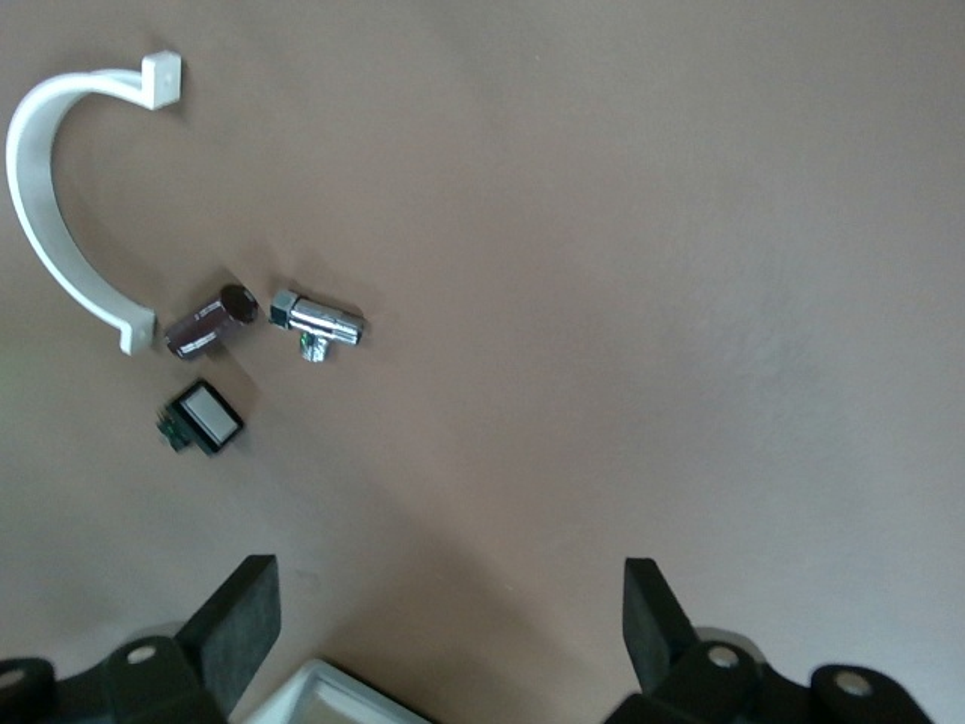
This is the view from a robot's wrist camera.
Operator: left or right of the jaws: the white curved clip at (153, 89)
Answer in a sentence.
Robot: Compared with the jaws, the white curved clip at (153, 89) is off to the left.
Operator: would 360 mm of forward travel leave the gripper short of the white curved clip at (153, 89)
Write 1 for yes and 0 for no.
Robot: 0
